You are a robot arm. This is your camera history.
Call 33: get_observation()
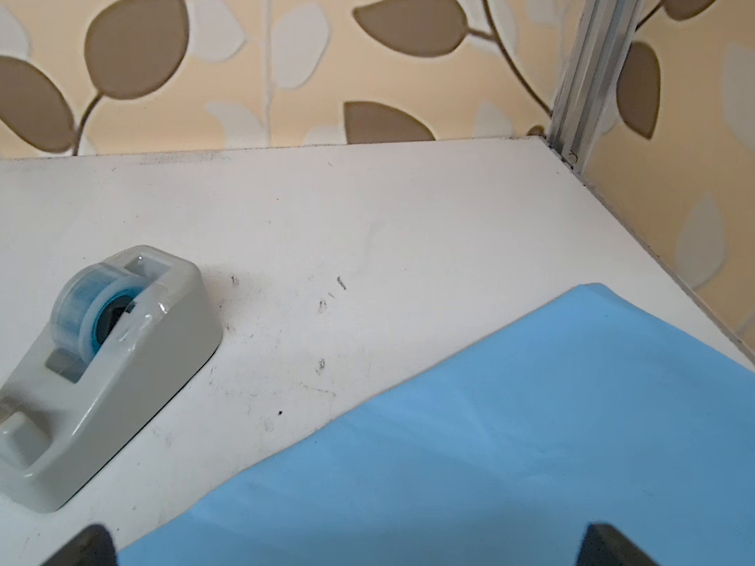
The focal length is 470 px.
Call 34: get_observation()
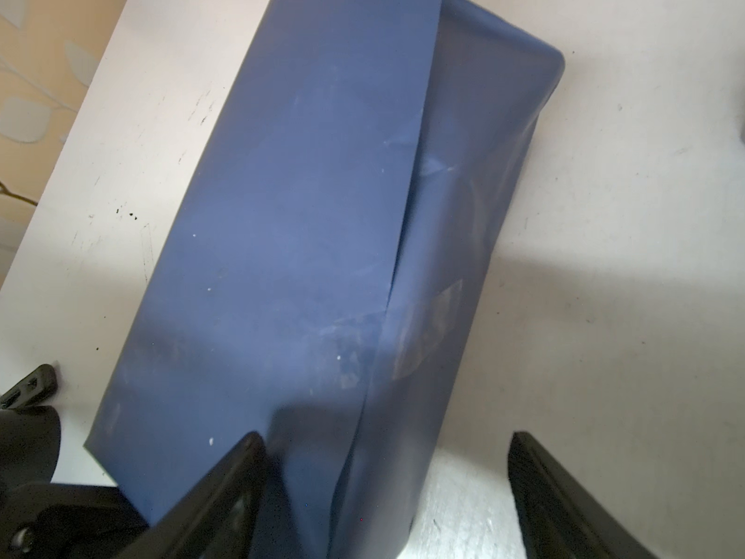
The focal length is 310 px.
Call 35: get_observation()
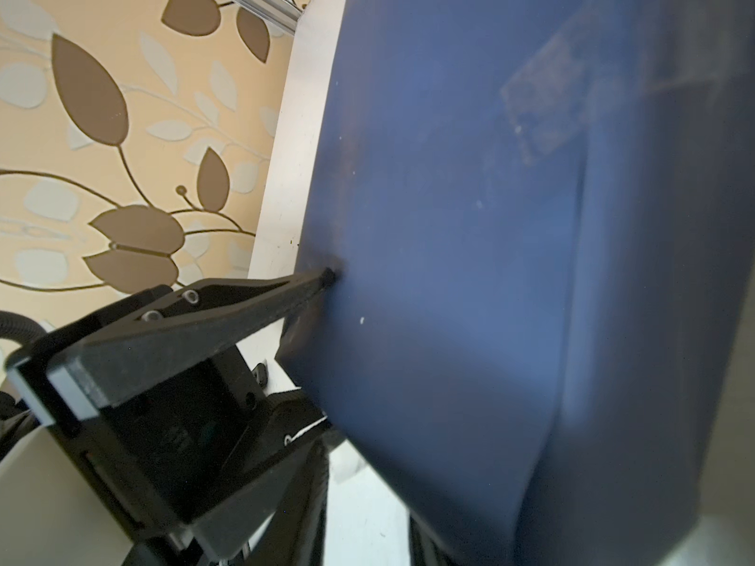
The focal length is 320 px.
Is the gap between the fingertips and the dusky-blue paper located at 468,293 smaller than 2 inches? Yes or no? no
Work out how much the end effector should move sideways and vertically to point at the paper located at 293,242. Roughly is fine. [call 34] 1 inch to the left; 2 inches up
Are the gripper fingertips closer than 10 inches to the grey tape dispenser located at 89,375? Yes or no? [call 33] yes
